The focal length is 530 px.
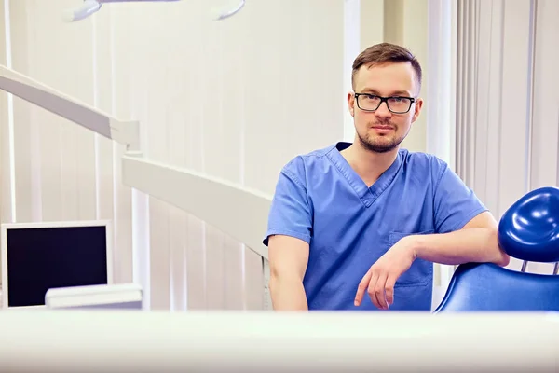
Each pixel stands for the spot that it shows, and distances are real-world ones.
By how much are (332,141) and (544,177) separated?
1.08 meters

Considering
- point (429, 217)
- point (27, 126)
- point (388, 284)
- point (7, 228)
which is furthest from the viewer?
point (27, 126)

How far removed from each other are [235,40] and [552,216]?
6.37 feet

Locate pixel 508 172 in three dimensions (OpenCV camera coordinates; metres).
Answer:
(0.89, -0.06, 2.04)

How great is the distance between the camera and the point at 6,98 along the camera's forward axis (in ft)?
7.92

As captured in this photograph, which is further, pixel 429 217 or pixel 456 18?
pixel 456 18

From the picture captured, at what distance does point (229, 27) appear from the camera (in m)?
2.55

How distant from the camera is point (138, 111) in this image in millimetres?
2535

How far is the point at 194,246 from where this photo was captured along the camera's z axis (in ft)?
8.63

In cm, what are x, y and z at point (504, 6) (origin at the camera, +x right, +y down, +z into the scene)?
(86, -69, 200)

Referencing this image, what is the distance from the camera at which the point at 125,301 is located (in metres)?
0.83

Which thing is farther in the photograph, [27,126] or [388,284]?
[27,126]

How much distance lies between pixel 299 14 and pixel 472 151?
1.10 m

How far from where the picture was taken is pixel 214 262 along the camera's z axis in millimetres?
2641

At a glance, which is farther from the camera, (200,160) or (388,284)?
(200,160)

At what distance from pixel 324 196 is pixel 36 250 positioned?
1213 mm

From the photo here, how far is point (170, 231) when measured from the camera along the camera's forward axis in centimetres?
262

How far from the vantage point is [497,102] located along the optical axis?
6.72 ft

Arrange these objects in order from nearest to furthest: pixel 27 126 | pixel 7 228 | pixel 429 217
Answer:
pixel 429 217 < pixel 7 228 < pixel 27 126

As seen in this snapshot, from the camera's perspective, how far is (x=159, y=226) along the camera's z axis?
2615mm

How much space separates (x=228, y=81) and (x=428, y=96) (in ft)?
3.12

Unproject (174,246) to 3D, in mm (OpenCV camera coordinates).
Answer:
(-525, 301, 2631)

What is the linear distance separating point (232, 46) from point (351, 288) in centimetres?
167
